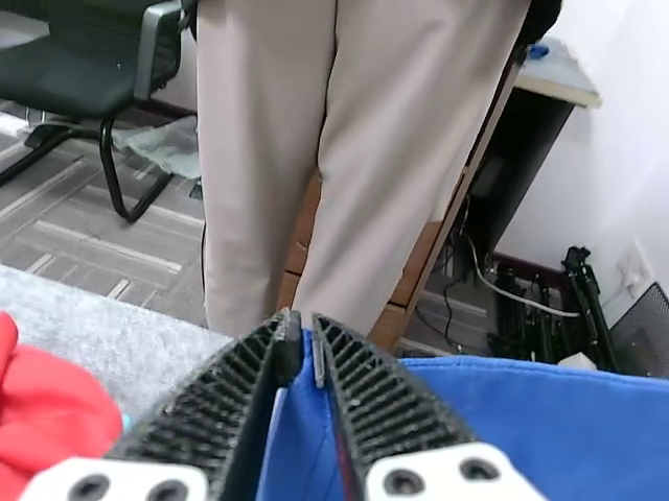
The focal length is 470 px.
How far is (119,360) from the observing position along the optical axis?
0.33 m

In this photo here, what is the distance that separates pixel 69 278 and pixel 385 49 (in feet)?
3.94

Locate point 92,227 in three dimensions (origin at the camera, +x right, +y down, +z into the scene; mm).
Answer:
(-750, -58, 1558)

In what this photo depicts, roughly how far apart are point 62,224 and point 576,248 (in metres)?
1.62

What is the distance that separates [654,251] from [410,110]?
0.92 metres

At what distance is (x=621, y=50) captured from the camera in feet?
4.00

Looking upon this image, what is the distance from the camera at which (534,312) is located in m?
1.40

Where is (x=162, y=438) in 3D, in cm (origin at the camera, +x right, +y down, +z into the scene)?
(-2.8, 3.4, 8.3)

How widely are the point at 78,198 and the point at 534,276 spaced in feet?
5.16

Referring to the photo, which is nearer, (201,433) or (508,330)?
(201,433)

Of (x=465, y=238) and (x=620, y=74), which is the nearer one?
(x=620, y=74)

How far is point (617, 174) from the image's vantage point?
1300 mm

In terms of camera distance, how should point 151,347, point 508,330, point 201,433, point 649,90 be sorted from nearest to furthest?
point 201,433
point 151,347
point 649,90
point 508,330

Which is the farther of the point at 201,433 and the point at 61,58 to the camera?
the point at 61,58

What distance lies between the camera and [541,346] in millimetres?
1281

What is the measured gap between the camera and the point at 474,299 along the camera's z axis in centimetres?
152.3

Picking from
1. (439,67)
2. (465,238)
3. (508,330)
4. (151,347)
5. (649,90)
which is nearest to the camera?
(151,347)

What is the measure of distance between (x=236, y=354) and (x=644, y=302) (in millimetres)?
1277

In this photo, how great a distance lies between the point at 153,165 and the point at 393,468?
1.95 metres

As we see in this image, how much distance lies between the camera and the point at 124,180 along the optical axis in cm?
177.6

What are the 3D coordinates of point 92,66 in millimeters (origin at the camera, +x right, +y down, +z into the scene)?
(-753, -585, 1564)

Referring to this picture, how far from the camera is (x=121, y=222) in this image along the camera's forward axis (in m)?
1.59

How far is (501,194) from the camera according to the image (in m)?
1.58
